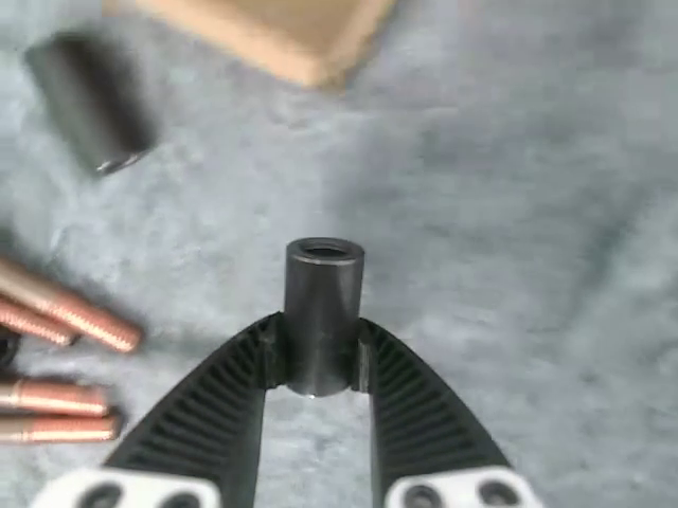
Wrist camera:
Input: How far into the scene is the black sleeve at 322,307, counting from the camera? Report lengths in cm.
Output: I'd estimate 11 cm.
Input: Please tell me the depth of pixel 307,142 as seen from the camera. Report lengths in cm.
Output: It's roughly 14 cm from the lens.
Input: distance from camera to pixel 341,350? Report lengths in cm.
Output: 12 cm, roughly.
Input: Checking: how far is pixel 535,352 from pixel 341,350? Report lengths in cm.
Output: I'd say 7 cm.
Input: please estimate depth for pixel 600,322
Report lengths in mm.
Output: About 146 mm from the camera.
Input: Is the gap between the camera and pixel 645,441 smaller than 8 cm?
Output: No
